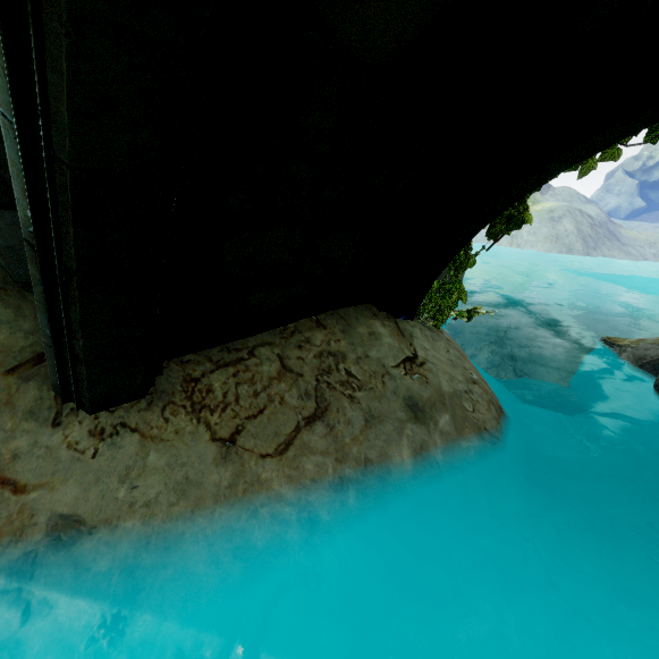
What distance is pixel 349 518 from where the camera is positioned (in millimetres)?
2997

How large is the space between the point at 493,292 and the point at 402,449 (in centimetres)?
2910

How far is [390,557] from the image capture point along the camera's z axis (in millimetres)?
2899

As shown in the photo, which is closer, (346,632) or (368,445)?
(346,632)

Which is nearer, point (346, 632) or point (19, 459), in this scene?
point (346, 632)

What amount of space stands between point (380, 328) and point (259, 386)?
1.71 metres

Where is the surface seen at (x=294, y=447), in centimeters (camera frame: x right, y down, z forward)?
(-31, 106, 326)

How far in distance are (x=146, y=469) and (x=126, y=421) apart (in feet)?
1.44

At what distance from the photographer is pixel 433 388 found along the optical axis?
4145mm

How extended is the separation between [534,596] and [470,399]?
6.29ft

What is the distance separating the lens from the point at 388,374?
401 centimetres

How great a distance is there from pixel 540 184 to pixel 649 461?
3967 millimetres

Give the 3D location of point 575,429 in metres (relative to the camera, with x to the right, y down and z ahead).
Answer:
(3.59, 1.46, 5.21)

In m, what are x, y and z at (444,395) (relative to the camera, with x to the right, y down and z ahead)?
(1.32, 0.76, 4.15)

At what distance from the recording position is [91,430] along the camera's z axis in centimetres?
287

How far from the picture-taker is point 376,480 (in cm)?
330

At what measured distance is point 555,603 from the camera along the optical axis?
110 inches

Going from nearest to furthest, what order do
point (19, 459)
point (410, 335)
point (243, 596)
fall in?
1. point (243, 596)
2. point (19, 459)
3. point (410, 335)

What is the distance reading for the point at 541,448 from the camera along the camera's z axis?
4626 mm

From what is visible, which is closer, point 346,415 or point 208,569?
point 208,569

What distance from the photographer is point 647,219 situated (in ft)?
186

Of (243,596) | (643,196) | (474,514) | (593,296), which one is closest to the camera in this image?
(243,596)

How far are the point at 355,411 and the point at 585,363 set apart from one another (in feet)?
22.8
